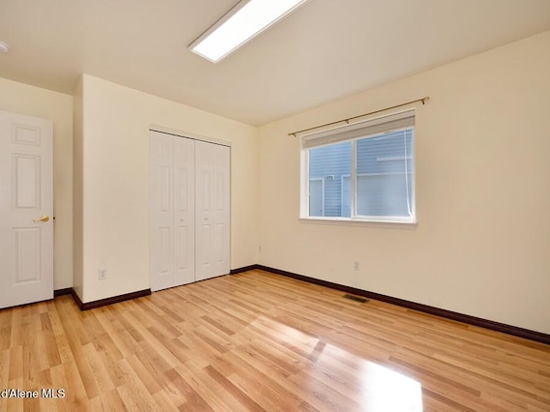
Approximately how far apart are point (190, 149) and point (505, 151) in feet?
12.1

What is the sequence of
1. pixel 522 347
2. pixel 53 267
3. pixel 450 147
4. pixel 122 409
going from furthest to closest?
pixel 53 267 → pixel 450 147 → pixel 522 347 → pixel 122 409

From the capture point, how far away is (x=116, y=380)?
5.44 feet

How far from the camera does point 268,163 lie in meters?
4.51

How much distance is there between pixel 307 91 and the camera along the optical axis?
10.6 feet

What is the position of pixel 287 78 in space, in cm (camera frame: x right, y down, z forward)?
(14, -147, 290)

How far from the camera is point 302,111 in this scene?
13.0 ft

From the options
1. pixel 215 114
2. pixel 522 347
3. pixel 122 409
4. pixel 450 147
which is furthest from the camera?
pixel 215 114

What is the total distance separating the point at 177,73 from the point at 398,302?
3.60 m

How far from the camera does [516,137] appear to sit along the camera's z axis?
7.45 feet

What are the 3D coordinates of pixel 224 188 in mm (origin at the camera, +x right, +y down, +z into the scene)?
(-856, -304, 4227)

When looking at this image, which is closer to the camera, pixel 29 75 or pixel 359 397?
pixel 359 397

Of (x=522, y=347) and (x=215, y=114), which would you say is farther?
(x=215, y=114)

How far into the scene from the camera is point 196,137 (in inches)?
151

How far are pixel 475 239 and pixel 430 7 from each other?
6.70 feet

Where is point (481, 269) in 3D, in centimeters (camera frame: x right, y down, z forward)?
(197, 60, 243)

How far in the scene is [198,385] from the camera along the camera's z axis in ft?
5.35

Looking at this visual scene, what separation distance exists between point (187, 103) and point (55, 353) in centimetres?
316

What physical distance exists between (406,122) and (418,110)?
0.16m

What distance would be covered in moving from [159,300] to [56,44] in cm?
280

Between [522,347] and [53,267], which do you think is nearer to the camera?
[522,347]

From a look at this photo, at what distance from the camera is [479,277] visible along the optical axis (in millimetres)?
2439

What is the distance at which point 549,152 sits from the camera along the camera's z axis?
2135 mm
